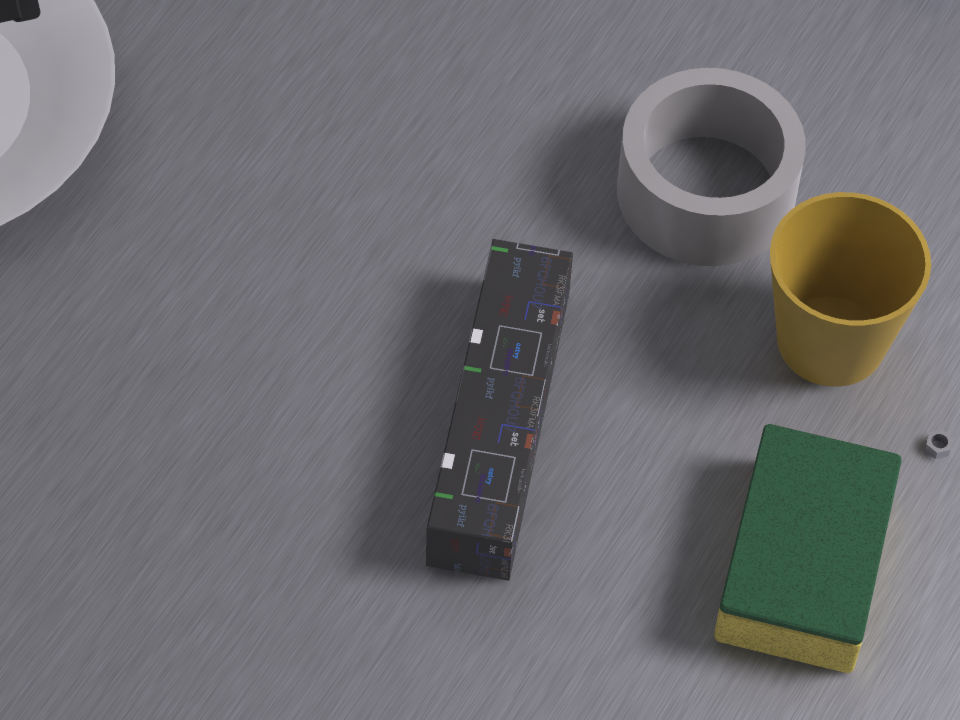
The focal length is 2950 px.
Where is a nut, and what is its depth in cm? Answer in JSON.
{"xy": [938, 437], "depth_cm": 154.6}
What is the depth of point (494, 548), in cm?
147.1
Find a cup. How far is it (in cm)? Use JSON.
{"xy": [846, 281], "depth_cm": 158.1}
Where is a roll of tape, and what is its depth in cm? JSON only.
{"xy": [717, 116], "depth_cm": 163.4}
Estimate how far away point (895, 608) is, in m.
1.50
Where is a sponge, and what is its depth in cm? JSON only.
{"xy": [808, 548], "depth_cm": 146.9}
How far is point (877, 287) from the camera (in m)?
1.57
